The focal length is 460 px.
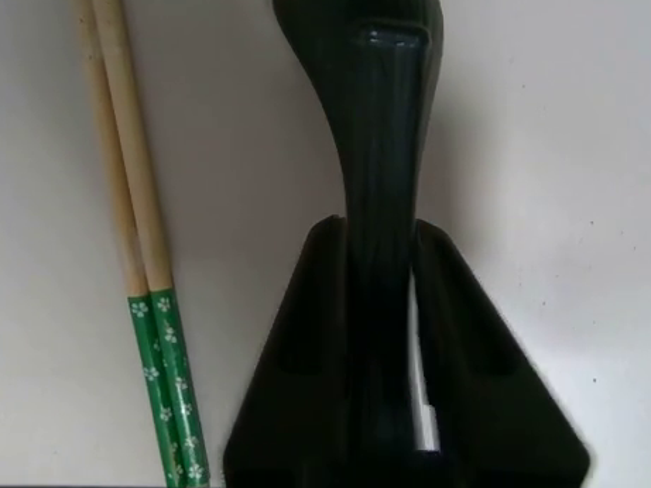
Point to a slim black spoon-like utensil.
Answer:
(374,106)

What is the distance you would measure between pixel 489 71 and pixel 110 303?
0.488 ft

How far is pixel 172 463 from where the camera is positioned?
16.0 cm

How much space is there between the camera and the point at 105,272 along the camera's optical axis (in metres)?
0.159

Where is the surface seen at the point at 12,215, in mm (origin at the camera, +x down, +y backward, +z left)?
(-10, -156, 103)

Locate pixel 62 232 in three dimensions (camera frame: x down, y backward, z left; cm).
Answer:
(-0.4, -15.7, 8.7)

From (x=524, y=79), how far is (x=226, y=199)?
106 millimetres

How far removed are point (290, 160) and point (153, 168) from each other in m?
0.045

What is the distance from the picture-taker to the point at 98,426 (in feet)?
0.547

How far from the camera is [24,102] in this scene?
151mm

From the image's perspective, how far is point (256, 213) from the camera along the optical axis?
0.511 ft

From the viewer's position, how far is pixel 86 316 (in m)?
0.161

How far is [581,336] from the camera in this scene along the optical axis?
162 mm

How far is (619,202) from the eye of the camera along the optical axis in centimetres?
15.6

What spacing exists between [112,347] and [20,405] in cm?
3.9
